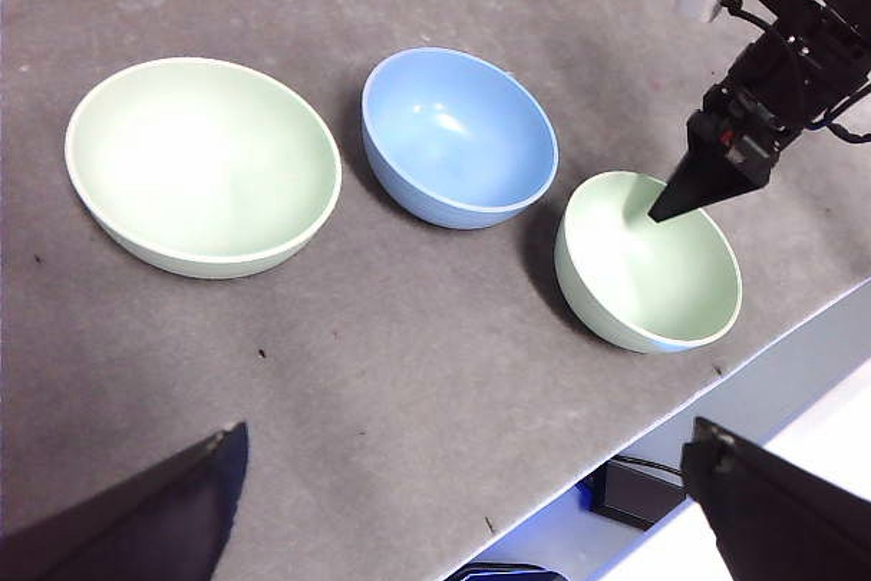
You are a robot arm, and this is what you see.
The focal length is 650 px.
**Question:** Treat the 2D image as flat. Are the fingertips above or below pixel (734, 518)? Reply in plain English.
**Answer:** In the 2D image, the fingertips are above pixel (734, 518).

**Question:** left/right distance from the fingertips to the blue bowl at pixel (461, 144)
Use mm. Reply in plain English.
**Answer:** 6 mm left to line up with the blue bowl at pixel (461, 144).

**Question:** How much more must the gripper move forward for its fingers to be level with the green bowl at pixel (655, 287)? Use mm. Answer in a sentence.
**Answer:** That'd be 352 mm.

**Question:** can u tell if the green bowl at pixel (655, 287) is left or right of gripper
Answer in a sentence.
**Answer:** I'd say right.

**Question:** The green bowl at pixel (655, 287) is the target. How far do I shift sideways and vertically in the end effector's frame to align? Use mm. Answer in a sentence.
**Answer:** Aligning the claw with the green bowl at pixel (655, 287) in gripper coordinates takes 140 mm right and 84 mm down.

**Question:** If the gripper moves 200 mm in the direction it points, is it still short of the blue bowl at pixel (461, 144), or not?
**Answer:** Yep.

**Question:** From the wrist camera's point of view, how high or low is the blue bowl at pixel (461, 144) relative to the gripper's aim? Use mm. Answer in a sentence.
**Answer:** That's 18 mm up, gripper frame.

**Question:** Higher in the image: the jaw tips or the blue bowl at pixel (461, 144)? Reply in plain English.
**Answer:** In the image, the blue bowl at pixel (461, 144) appears higher than the jaw tips.

